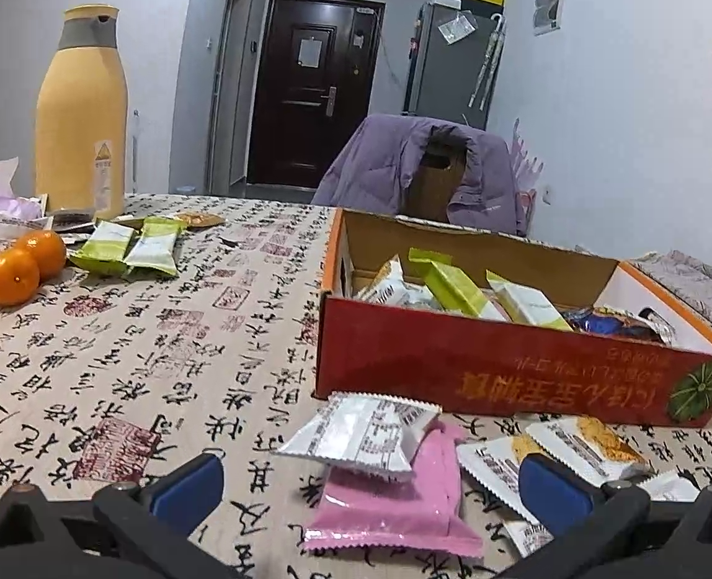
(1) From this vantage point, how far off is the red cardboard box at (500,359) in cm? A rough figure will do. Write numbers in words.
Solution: Twenty-six centimetres.
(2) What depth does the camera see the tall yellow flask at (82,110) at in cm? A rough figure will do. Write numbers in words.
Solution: Forty-nine centimetres.
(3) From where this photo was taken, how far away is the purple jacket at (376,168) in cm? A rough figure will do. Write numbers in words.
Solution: One hundred twenty-six centimetres.
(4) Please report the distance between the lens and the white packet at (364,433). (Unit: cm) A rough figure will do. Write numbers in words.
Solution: Twenty centimetres.
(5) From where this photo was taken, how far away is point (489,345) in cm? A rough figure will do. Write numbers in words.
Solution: Twenty-six centimetres.
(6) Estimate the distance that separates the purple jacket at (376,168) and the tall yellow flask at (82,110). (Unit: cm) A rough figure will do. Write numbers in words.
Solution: Eighty-eight centimetres.
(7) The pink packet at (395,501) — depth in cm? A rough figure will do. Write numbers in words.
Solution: Eighteen centimetres.
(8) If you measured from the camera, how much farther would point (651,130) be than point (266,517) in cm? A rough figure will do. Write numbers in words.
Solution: One hundred two centimetres.
